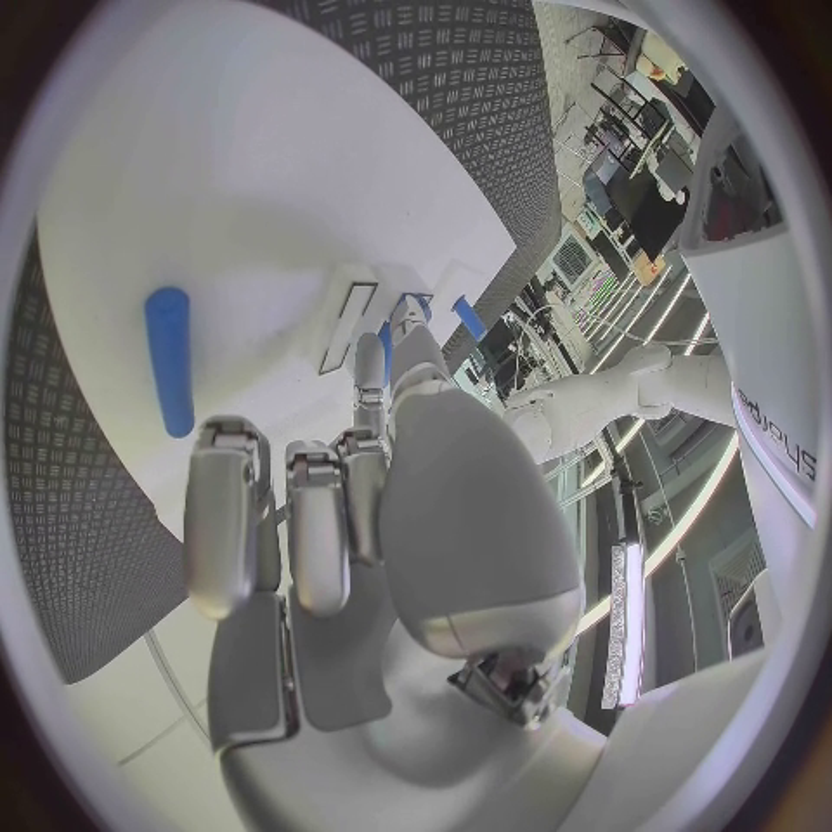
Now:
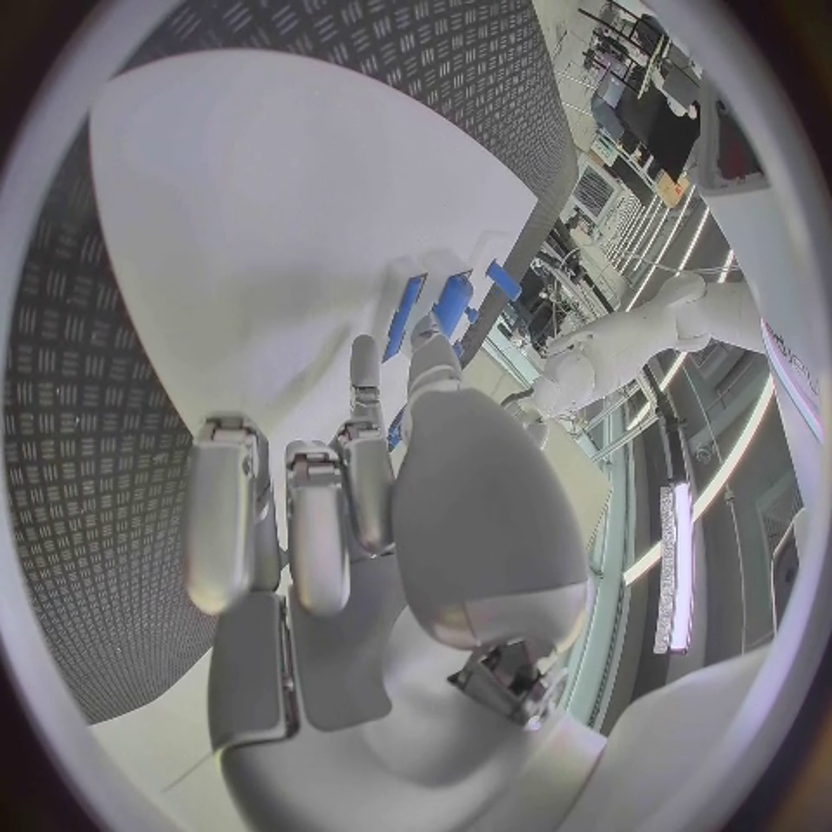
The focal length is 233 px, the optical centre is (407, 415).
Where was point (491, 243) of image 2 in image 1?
[459, 275]
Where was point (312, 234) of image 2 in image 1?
[244, 203]
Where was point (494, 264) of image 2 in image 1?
[463, 301]
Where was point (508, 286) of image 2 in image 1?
[477, 330]
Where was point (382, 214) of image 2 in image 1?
[331, 201]
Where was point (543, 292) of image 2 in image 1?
[512, 344]
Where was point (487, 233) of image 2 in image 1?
[457, 264]
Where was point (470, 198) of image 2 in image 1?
[441, 218]
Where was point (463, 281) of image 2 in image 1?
[421, 304]
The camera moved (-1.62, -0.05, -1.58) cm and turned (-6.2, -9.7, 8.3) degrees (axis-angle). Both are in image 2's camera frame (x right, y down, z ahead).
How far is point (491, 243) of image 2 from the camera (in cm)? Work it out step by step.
Same point in image 1: (459, 275)
Lens distortion: too large to triangulate
Depth by eye ≈ 20.3 cm
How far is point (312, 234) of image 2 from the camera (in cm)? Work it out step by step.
Same point in image 1: (244, 203)
Lens distortion: too large to triangulate
Depth by eye ≈ 7.0 cm
